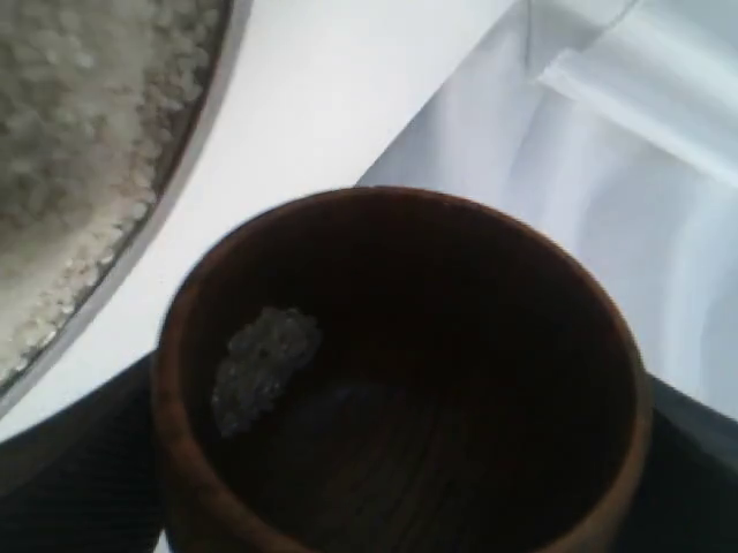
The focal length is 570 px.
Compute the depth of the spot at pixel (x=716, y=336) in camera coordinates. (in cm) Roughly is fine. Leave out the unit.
64
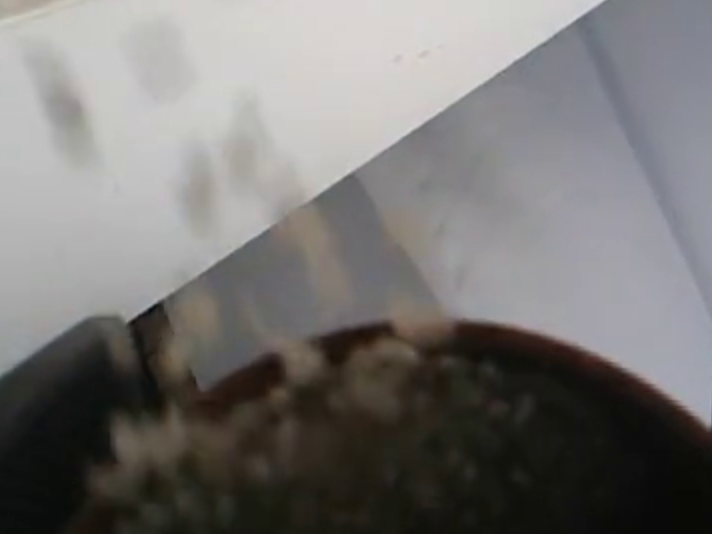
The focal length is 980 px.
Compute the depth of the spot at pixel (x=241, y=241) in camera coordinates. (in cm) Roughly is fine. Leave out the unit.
54
